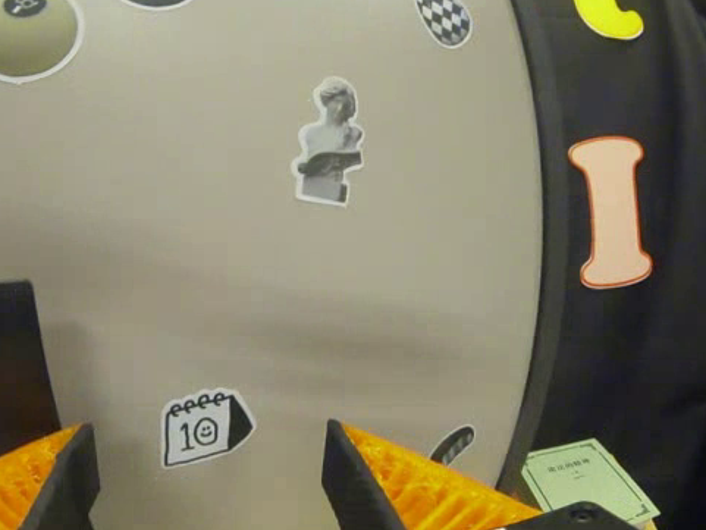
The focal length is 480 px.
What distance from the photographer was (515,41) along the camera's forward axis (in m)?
0.308

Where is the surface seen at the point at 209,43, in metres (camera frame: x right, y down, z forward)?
(-0.055, -0.106, 0.170)

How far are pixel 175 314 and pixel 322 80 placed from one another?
140 mm

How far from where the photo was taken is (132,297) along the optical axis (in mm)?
163

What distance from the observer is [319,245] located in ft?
0.711

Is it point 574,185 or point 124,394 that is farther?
point 574,185

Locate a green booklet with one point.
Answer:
(589, 480)

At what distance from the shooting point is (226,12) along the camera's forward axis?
0.173 meters

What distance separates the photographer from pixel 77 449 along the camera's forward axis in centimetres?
11.7

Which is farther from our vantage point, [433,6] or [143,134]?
[433,6]

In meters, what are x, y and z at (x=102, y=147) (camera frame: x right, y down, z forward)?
(-0.090, -0.049, 0.148)

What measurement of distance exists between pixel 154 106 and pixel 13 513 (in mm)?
164

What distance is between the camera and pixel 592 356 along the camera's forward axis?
0.866m

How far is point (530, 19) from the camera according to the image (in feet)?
0.986

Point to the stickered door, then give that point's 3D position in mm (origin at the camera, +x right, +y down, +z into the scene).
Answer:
(219,216), at (-54, -22, 183)

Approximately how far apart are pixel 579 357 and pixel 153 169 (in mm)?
931

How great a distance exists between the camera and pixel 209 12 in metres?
0.168

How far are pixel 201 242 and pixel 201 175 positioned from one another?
0.102 feet

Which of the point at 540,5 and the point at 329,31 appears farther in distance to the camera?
the point at 540,5
